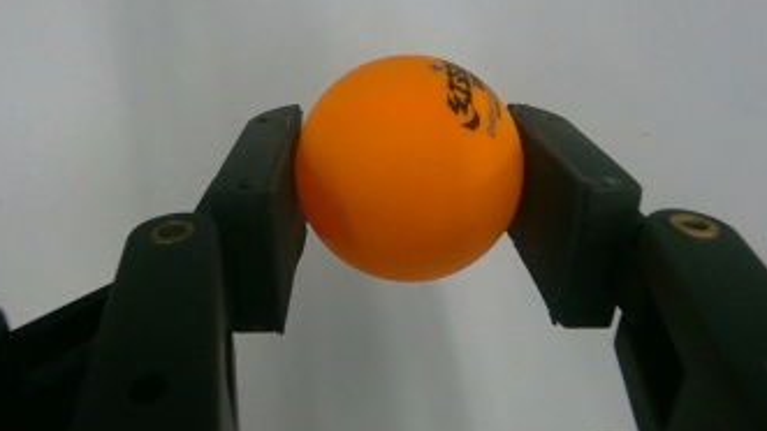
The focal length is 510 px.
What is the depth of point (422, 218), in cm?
8.5
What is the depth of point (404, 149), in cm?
8.4
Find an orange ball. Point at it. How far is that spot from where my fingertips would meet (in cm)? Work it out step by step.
Where the fingertips would meet: pixel (407, 186), depth ≈ 11.2 cm
Orange ball: pixel (406, 149), depth ≈ 8.4 cm
Ahead = object depth - fingertip depth = 8.4 - 11.2 = -2.8 cm
Right of the fingertips ≈ -0.2 cm
Down from the fingertips ≈ -0.8 cm
Total distance = √(ahead² + right² + down²) = √((-2.8)² + (-0.2)² + (-0.8)²) = 2.9 cm
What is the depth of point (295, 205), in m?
0.09
